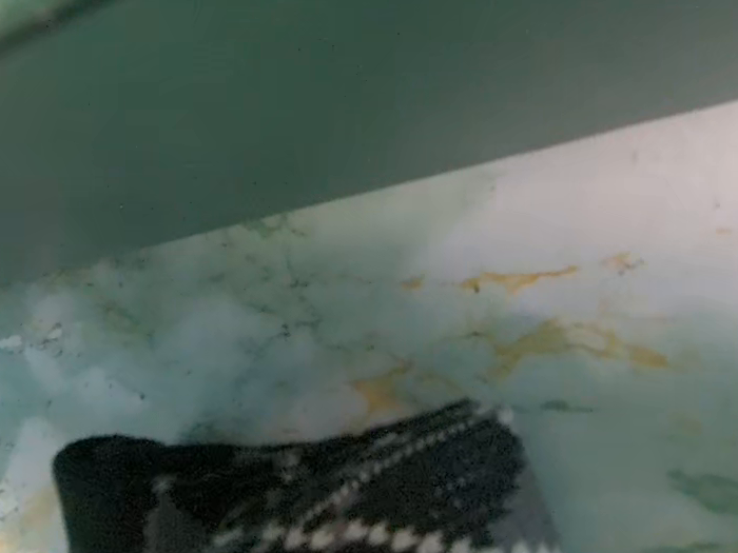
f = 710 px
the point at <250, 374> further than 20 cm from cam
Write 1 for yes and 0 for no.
0
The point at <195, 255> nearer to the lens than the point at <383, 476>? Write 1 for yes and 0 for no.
0
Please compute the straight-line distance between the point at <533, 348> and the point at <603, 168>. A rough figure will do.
Looks like 3 cm.
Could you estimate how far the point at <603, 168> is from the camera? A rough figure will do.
Estimated at 11 cm.
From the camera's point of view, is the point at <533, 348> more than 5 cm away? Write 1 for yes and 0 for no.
1
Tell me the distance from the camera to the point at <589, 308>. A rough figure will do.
The point at <589, 308> sits about 11 cm away.
